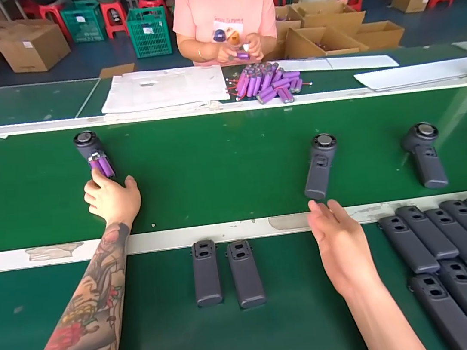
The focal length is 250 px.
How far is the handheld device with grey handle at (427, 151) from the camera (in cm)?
54.9
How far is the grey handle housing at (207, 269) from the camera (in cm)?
40.5
